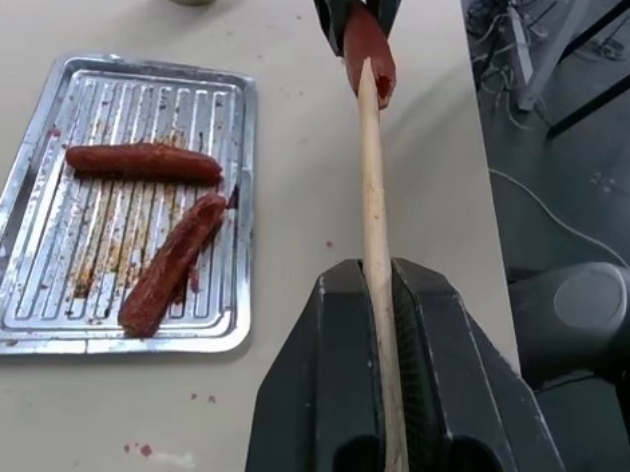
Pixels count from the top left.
1. How wide is the reddish-brown sausage seen at (142, 310), for grasping purposes?
17 mm.
2. Say how far the tray seen at (71, 241) is from the reddish-brown sausage seen at (142, 310).
68 mm.
